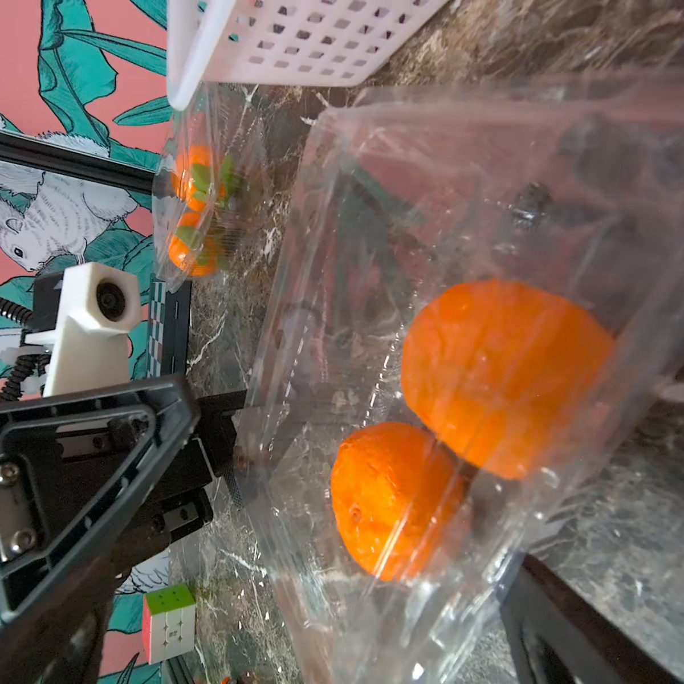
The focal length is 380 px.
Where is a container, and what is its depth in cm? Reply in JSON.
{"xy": [672, 143], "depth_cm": 11.1}
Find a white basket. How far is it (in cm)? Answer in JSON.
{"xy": [247, 41], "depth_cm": 16.8}
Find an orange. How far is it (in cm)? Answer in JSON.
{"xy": [395, 485], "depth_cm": 14.4}
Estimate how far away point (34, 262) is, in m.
0.627
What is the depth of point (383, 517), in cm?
14.5
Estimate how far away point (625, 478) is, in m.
0.117
